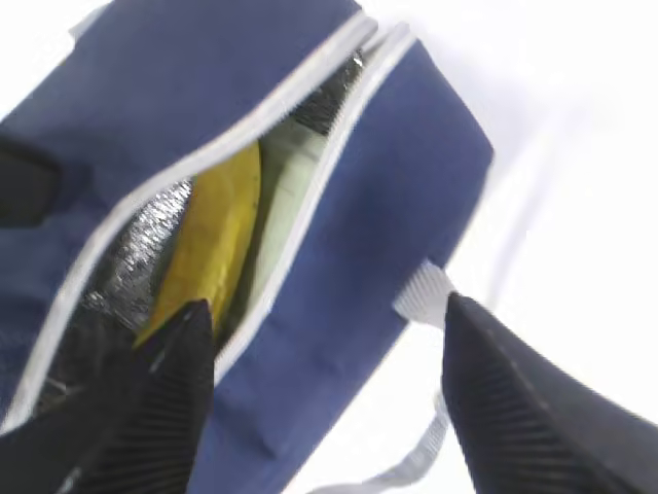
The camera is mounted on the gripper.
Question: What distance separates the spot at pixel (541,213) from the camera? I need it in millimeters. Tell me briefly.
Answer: The spot at pixel (541,213) lies at roughly 324 millimeters from the camera.

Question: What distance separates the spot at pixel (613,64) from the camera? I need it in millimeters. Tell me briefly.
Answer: The spot at pixel (613,64) lies at roughly 327 millimeters from the camera.

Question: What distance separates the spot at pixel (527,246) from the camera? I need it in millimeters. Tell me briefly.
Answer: The spot at pixel (527,246) lies at roughly 324 millimeters from the camera.

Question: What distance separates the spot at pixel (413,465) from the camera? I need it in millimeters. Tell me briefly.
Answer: The spot at pixel (413,465) lies at roughly 330 millimeters from the camera.

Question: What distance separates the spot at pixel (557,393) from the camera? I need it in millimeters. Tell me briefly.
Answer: The spot at pixel (557,393) lies at roughly 79 millimeters from the camera.

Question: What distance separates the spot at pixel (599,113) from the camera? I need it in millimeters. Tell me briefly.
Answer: The spot at pixel (599,113) lies at roughly 326 millimeters from the camera.

